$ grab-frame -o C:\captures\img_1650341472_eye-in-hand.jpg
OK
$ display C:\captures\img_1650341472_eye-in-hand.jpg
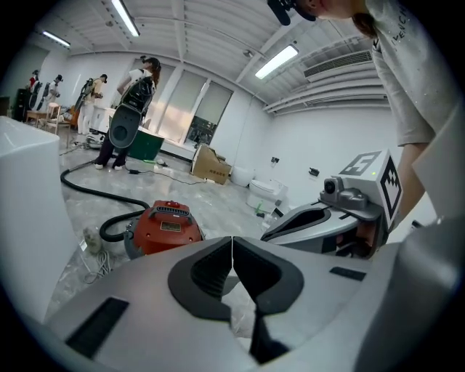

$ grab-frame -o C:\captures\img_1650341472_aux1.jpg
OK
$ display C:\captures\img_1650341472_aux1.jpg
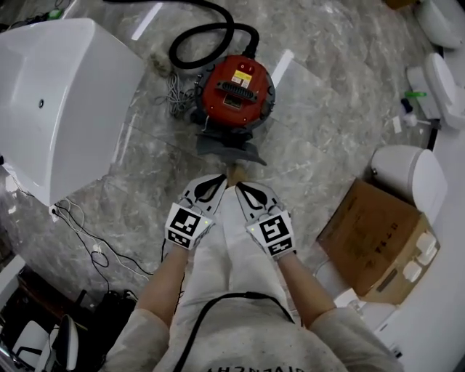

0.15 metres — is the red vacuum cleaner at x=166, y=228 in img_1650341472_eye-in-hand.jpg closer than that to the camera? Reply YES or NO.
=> NO
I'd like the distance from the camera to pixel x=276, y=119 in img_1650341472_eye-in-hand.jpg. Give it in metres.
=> 3.16 metres
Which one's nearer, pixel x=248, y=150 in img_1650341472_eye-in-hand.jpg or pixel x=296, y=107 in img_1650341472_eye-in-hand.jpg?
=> pixel x=296, y=107 in img_1650341472_eye-in-hand.jpg
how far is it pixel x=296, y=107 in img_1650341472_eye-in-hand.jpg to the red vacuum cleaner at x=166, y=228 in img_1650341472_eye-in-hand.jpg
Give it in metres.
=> 3.62 metres
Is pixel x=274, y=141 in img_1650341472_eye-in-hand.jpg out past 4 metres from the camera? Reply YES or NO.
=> NO
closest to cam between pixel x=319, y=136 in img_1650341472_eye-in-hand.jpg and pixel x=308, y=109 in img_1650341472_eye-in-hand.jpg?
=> pixel x=319, y=136 in img_1650341472_eye-in-hand.jpg
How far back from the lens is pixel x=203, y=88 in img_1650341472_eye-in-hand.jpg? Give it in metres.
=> 2.57 metres
